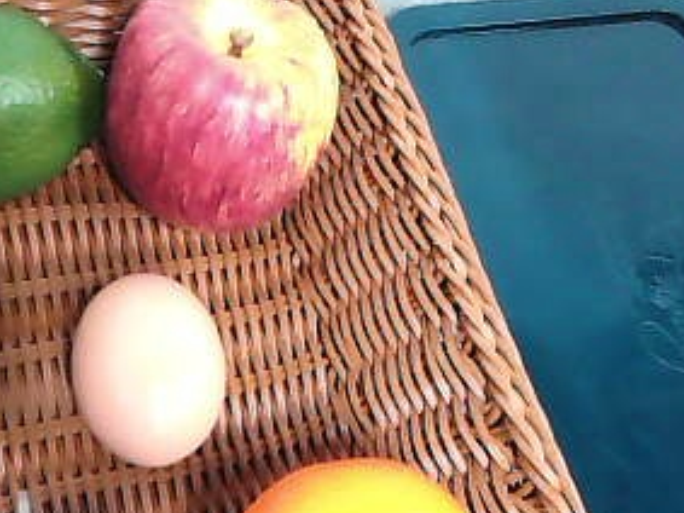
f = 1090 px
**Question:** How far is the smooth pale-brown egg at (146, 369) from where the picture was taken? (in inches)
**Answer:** 11.8

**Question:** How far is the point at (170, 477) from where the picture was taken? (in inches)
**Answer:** 13.0

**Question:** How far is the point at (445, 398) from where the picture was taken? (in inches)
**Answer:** 13.1

